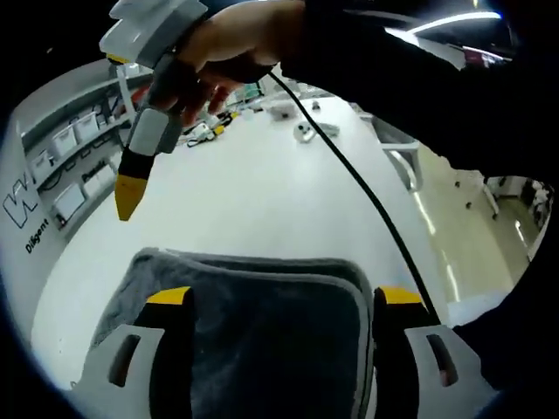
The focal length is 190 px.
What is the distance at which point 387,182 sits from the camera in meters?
0.277

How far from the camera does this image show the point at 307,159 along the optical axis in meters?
0.395

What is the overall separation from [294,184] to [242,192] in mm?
97

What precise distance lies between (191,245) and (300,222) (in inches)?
6.39

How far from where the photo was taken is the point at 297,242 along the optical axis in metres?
0.219

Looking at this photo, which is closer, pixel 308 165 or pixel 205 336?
pixel 205 336

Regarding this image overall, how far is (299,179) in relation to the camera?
33.4cm

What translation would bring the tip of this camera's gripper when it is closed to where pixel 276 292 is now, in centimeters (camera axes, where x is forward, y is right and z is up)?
(2.7, -0.3, -2.4)

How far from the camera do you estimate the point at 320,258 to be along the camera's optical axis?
0.563ft

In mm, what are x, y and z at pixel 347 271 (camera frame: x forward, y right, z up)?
(149, 56, -55)

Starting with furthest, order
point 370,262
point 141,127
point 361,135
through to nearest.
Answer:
1. point 361,135
2. point 370,262
3. point 141,127

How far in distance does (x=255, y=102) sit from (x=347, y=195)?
118.4 cm

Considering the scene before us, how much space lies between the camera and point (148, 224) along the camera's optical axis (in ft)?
1.054

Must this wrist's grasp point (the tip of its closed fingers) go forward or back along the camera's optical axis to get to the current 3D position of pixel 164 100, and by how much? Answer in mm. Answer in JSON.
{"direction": "back", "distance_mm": 48}

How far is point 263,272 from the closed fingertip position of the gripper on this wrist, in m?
0.050

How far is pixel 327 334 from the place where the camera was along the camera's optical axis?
0.375 ft

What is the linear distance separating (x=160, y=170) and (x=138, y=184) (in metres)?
0.695

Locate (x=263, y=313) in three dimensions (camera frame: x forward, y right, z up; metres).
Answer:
(0.138, -0.016, -0.089)

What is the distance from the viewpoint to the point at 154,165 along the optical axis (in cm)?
75.6

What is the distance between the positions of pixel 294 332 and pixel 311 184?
0.779 feet

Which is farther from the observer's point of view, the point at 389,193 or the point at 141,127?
the point at 389,193

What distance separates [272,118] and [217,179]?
0.611 m

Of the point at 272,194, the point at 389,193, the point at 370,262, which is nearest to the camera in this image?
the point at 370,262

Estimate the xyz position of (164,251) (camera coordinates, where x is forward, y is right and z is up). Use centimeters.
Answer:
(21.9, -16.7, -6.1)

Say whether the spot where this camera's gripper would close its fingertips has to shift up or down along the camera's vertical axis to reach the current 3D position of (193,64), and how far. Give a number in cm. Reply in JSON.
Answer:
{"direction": "up", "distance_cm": 13.7}

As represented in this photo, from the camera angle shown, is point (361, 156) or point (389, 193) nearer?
point (389, 193)

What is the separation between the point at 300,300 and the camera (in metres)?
0.141
